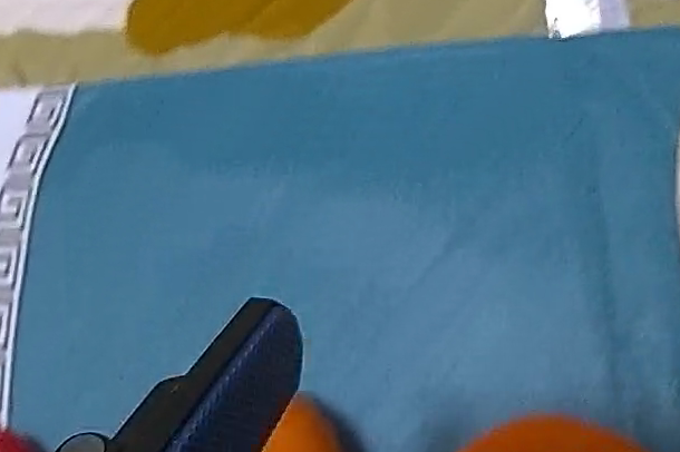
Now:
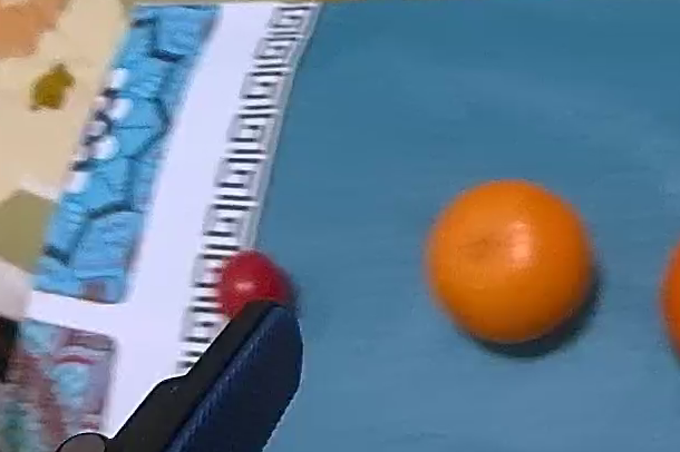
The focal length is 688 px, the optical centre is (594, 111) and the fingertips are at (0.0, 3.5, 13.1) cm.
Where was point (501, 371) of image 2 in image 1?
out of view
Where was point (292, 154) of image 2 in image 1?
[39, 293]
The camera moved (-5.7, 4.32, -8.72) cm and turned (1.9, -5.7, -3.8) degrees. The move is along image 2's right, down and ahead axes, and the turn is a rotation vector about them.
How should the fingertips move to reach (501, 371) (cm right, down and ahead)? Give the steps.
In image 1: out of view, so can't triangulate
Estimated depth ≈ 24.3 cm
Right of the camera ≈ -3.5 cm
Down from the camera ≈ 9.8 cm
Offset = (right, down, depth) - fingertips = (-3.5, 9.8, 24.3) - (0.0, 3.5, 13.1) = (-3.5, 6.3, 11.2) cm
Between the fingers? no
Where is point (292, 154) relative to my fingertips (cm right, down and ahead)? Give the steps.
In image 1: (39, 293)
Lens distortion: too large to triangulate
Estimated depth ≈ 29.8 cm
Right of the camera ≈ -14.0 cm
Down from the camera ≈ 2.0 cm
Offset = (right, down, depth) - fingertips = (-14.0, 2.0, 29.8) - (0.0, 3.5, 13.1) = (-14.0, -1.5, 16.7) cm
Between the fingers? no
